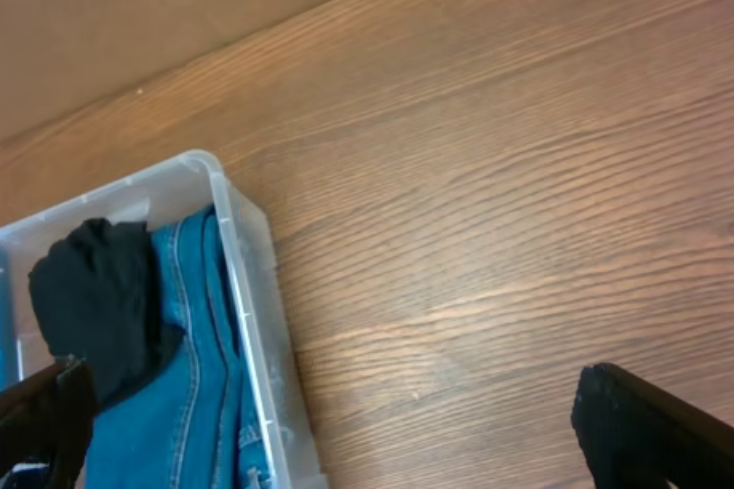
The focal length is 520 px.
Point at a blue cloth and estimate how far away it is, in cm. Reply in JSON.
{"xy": [170, 443], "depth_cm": 46.4}
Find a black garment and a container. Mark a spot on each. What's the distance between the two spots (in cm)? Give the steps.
Black garment: pixel (95, 299), depth ≈ 47.6 cm
Container: pixel (155, 195), depth ≈ 48.8 cm
Gap across the image ≈ 10.9 cm
Depth gap = 48.8 − 47.6 = 1.2 cm
Distance = √(gap across the image² + depth gap²) = √(10.9² + 1.2²) = 11.0 cm
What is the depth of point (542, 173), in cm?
49.4
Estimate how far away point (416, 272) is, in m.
0.506
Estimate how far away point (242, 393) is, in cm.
45.3
